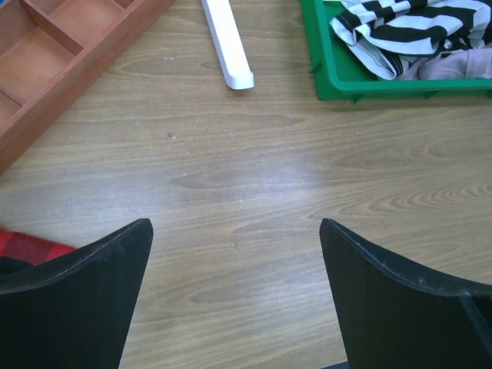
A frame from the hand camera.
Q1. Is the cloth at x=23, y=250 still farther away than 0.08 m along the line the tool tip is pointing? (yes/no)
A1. No

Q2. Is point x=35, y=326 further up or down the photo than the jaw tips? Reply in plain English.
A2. Point x=35, y=326 is further down in the photo.

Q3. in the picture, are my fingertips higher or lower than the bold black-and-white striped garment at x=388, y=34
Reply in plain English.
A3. In the picture, the fingertips appear lower than the bold black-and-white striped garment at x=388, y=34.

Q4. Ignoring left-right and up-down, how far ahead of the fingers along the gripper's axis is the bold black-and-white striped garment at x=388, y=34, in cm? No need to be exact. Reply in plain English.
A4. The approach-axis offset between the TCP and the bold black-and-white striped garment at x=388, y=34 is 32 cm.

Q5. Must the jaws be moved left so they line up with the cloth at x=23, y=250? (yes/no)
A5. Yes

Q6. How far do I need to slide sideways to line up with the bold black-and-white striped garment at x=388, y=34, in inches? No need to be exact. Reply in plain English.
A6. In the left-right direction, the bold black-and-white striped garment at x=388, y=34 is displaced from the claw by 7 in to the right.

